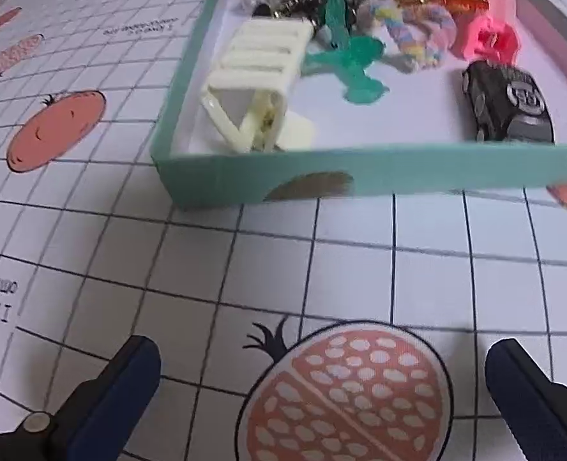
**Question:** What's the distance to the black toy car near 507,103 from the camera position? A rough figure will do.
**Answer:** 13 centimetres

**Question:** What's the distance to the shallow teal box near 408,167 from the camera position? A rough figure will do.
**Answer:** 13 centimetres

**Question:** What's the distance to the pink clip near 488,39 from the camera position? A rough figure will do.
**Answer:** 19 centimetres

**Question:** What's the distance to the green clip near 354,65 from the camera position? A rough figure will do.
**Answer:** 18 centimetres

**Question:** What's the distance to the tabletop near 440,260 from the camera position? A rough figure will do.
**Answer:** 13 centimetres

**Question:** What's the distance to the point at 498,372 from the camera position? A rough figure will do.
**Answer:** 9 centimetres

